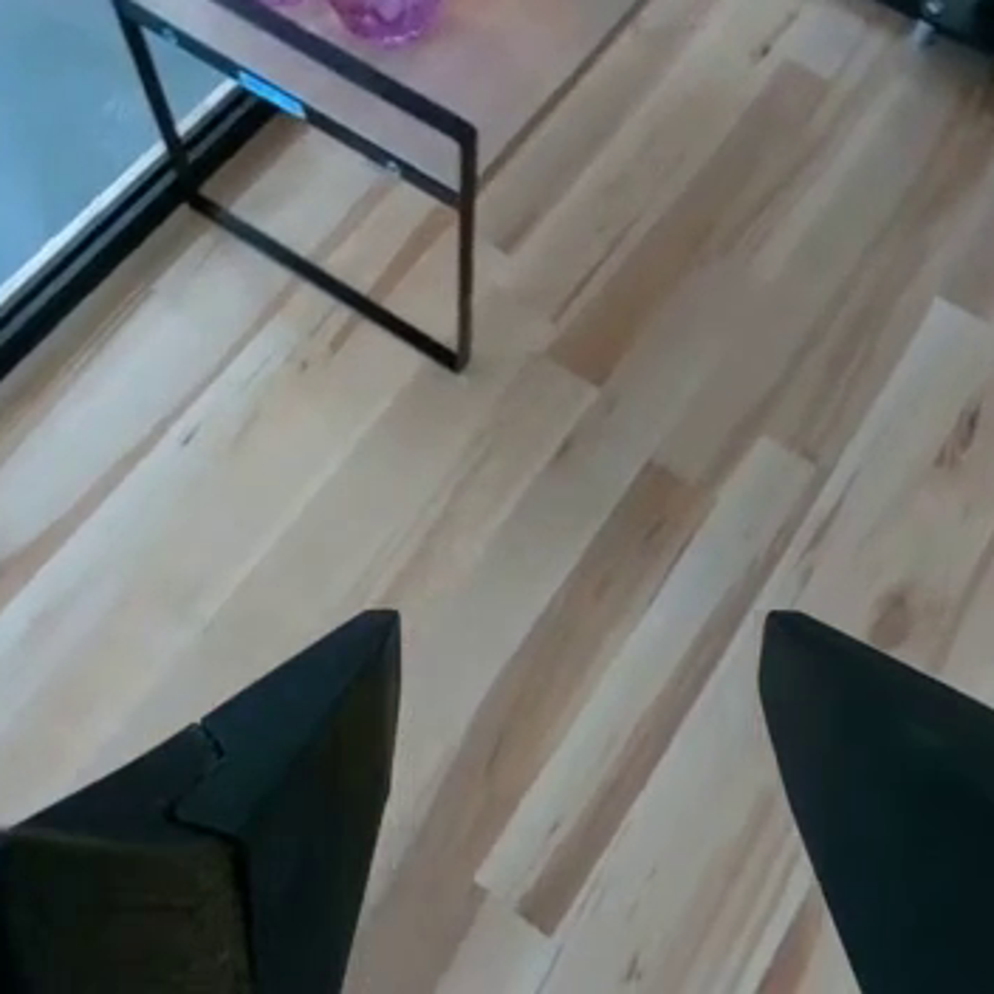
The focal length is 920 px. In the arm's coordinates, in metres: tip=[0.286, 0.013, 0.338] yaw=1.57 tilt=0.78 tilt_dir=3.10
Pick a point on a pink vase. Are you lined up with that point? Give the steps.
Pink vase: at (388, 21)
Spot straight below the gripper: (503, 843)
Offset right in the picture ≈ -0.058 m
Offset up in the picture ≈ 0.324 m
Picture right, in the arm's axes = (cos(yaw), sin(yaw)) = (cos(1.57), sin(1.57)) = (0.001, 1.000)
Picture up, in the arm's axes = (-sin(yaw), cos(yaw)) = (-1.000, 0.001)
Move = offset right × picture right + offset up × picture up = -0.058 × (0.001, 1.000) + 0.324 × (-1.000, 0.001) = (-0.324, -0.058) m
Goal = tip + move = (0.286, 0.013) + (-0.324, -0.058) = (-0.038, -0.045) m
Length of the move = √((-0.324)² + (-0.058)²) = 0.329 m
Lined up (within 0.02 m)? 0.329 ≥ 0.02, so no
